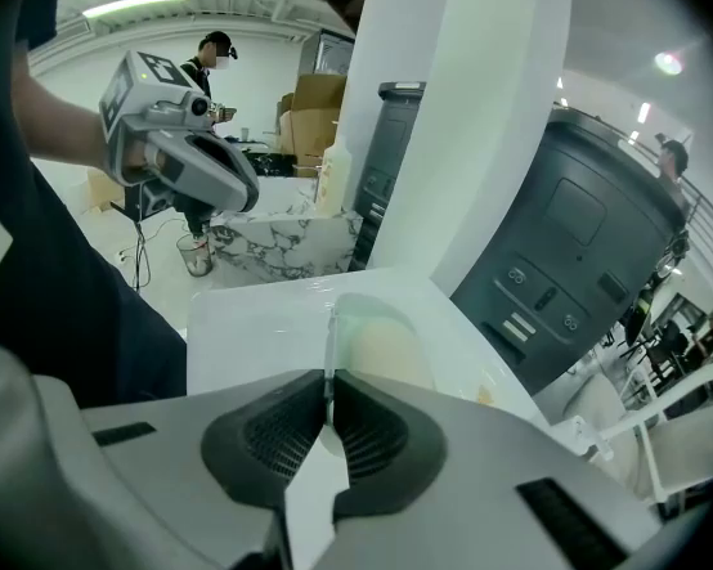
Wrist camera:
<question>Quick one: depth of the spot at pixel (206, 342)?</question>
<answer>21.5 centimetres.</answer>
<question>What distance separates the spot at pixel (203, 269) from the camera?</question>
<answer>116.0 centimetres.</answer>
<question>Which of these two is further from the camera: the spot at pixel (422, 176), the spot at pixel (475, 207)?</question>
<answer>The spot at pixel (422, 176).</answer>
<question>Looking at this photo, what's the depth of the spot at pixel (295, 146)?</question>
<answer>103.4 centimetres.</answer>
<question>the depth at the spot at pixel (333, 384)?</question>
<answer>10.7 centimetres.</answer>
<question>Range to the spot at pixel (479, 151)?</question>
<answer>28.1 centimetres.</answer>
